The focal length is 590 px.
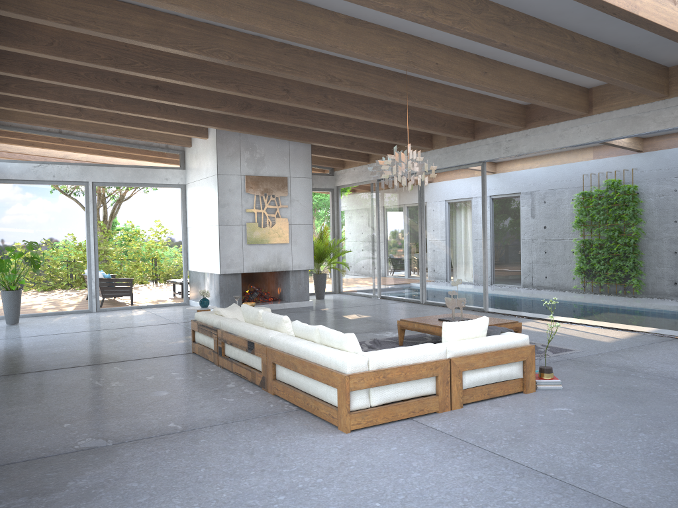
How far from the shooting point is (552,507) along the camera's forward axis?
3.00m

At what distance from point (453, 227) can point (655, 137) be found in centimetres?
482

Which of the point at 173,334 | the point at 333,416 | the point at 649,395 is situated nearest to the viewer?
the point at 333,416

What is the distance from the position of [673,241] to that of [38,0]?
1168cm

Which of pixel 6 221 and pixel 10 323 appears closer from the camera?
pixel 10 323

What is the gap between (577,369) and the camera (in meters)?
6.03

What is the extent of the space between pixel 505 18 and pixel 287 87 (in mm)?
3619

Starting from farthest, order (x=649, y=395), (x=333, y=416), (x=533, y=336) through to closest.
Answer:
(x=533, y=336)
(x=649, y=395)
(x=333, y=416)

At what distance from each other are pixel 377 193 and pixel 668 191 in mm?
5996

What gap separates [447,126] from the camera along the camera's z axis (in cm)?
1026

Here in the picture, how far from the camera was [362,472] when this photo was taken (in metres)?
3.49

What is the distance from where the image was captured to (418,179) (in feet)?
22.1

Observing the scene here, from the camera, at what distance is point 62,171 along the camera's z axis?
11.7 meters

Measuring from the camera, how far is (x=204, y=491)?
327cm

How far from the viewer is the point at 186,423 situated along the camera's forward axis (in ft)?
14.9

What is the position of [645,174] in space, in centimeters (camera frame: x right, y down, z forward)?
(643, -166, 1233)

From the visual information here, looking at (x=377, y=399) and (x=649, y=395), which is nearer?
(x=377, y=399)

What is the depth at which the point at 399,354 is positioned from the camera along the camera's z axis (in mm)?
4486

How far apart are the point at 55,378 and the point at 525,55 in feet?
19.9

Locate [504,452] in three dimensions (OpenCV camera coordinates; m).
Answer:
(1.06, 1.27, 3.76)

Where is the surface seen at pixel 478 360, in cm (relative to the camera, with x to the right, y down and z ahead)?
(115, 88, 484)

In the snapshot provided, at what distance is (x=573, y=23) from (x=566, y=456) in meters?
4.77

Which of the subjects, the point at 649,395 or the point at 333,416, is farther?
the point at 649,395
